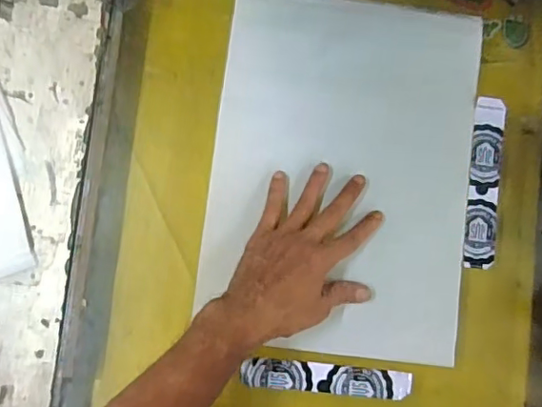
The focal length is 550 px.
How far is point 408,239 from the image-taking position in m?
0.537

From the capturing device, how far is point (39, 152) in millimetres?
530

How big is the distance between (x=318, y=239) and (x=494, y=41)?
1.031ft

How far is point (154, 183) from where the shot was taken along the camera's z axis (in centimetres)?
56.8

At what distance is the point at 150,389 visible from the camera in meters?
0.390

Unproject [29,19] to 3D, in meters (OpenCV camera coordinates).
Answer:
(-0.228, -0.172, 0.552)

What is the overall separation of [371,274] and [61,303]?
29.0 cm

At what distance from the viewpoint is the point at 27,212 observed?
20.45 inches

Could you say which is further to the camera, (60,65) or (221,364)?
(60,65)

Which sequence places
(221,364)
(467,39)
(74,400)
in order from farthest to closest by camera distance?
1. (467,39)
2. (74,400)
3. (221,364)

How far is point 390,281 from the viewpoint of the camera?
530 mm

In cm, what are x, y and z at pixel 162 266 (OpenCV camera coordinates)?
(-10.8, 6.5, 56.0)

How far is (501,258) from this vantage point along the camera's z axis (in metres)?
0.577

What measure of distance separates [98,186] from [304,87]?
219mm

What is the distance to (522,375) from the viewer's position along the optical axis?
0.544 meters

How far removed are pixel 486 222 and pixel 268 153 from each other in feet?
0.731

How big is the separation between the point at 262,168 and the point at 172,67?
15.0 centimetres

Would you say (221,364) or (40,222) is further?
(40,222)

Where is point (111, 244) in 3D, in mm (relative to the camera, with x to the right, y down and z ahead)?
(-156, 42, 553)

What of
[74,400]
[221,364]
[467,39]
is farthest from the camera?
[467,39]

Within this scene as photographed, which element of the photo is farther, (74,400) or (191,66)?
(191,66)

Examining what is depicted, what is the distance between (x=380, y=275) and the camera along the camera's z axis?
1.744 feet

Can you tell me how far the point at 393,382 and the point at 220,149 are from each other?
27.3cm
